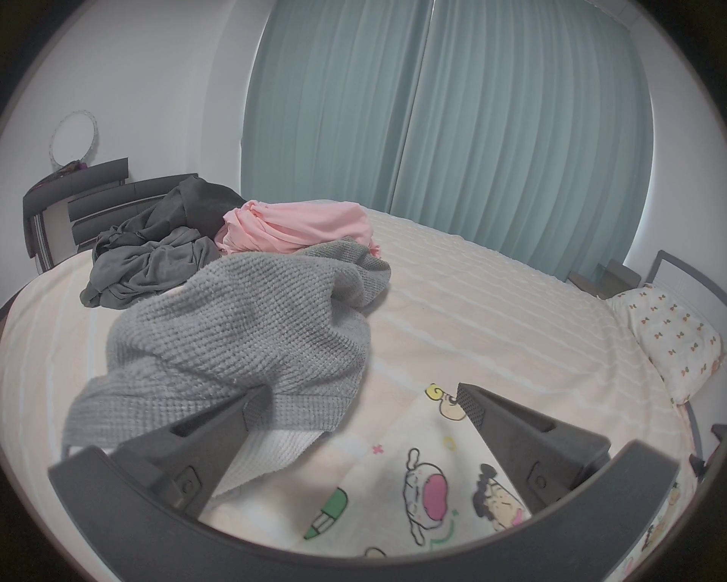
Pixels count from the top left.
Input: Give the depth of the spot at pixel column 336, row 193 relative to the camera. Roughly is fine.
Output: 138 centimetres, roughly.
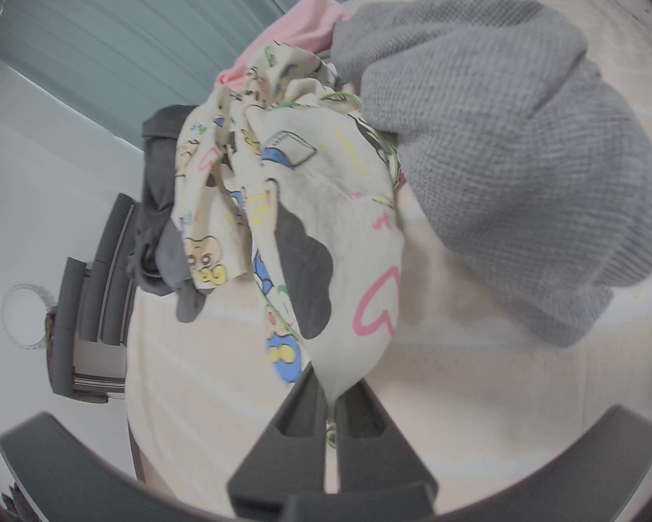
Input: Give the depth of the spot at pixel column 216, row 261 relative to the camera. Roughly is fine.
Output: 14 centimetres, roughly.
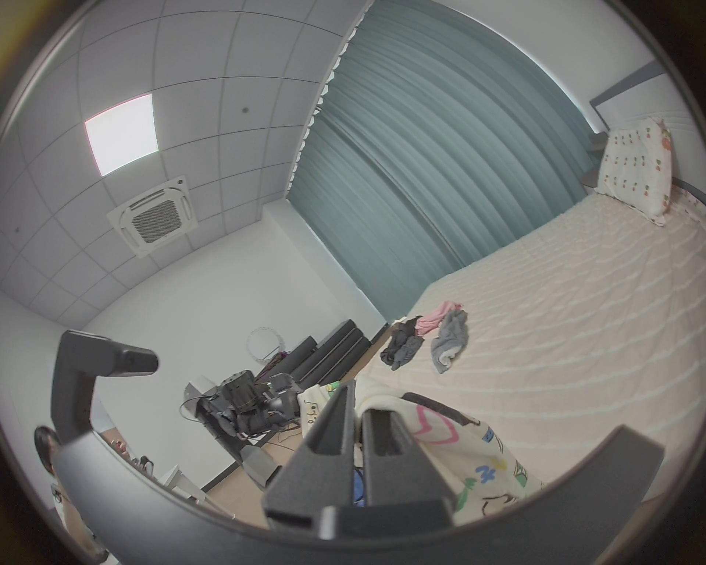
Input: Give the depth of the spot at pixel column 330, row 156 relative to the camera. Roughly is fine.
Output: 211 centimetres, roughly.
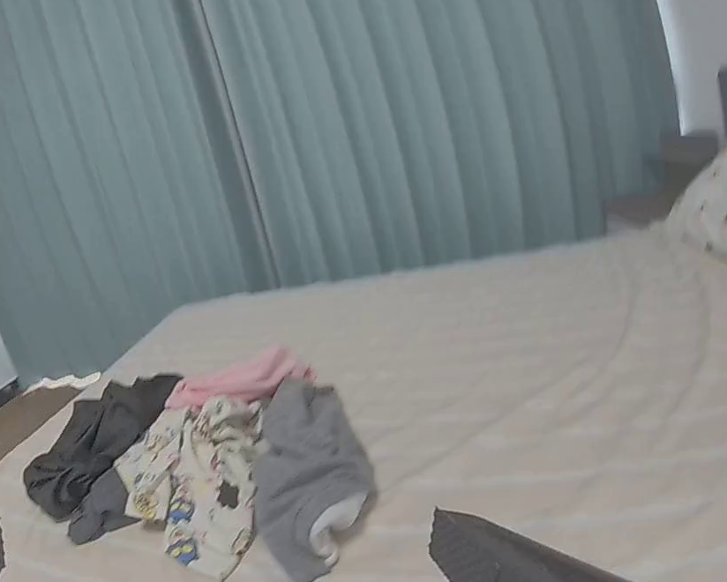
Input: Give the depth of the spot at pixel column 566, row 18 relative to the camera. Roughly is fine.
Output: 153 centimetres, roughly.
